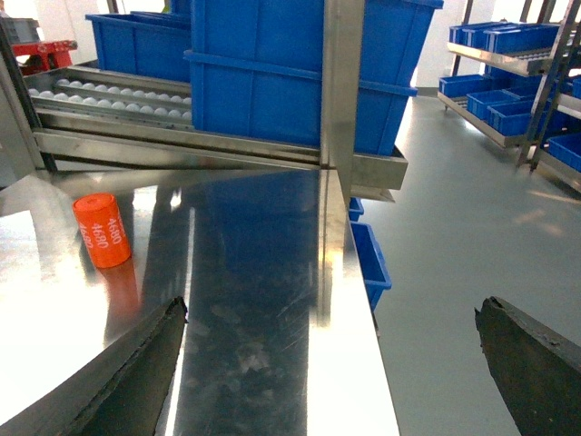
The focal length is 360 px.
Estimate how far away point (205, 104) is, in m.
0.780
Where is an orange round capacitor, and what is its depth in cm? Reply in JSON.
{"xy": [95, 211], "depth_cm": 41.7}
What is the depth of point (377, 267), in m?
1.188
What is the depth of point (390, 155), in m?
0.826
